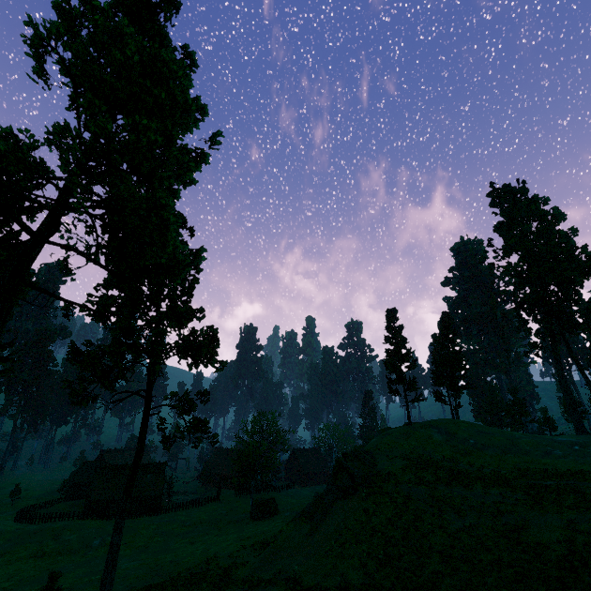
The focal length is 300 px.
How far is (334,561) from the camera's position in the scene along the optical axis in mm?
19721

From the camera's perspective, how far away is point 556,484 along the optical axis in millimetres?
21567

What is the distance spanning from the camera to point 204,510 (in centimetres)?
5077

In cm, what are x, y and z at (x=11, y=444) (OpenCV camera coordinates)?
(-6916, 3628, 7317)

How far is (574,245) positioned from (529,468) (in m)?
36.9

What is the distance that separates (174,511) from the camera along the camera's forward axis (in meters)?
51.2

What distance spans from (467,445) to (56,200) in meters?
43.5

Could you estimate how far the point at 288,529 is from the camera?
27012 millimetres

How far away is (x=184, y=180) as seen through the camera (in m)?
16.6

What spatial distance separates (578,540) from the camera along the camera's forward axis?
16032 mm

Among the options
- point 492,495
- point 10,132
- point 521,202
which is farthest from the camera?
point 521,202

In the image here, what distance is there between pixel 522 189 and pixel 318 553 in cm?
5943

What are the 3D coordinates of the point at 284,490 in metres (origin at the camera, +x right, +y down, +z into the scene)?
(-2.50, 44.60, 68.52)

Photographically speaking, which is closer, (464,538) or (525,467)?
(464,538)

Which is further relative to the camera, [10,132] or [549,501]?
[549,501]

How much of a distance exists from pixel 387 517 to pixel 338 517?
4.31m

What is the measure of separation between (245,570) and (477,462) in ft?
80.4

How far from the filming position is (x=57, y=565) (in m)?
32.4

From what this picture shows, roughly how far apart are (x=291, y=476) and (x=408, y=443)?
5365 centimetres

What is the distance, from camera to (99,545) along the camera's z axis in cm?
3710

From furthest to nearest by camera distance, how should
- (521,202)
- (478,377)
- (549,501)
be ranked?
(478,377), (521,202), (549,501)

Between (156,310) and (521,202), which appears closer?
(156,310)

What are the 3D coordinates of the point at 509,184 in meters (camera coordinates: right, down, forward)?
(39.32, -20.36, 55.07)
